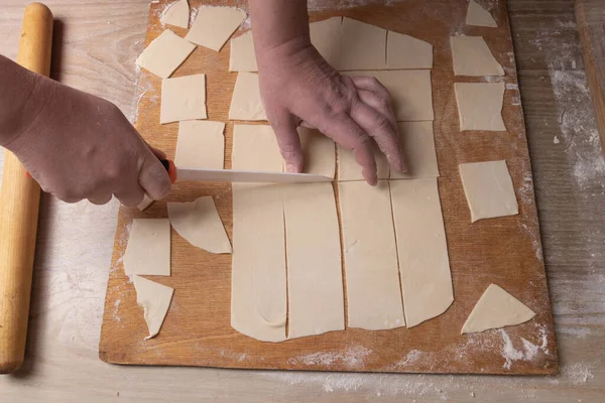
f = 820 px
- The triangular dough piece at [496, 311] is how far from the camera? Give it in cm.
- 96.1 cm.
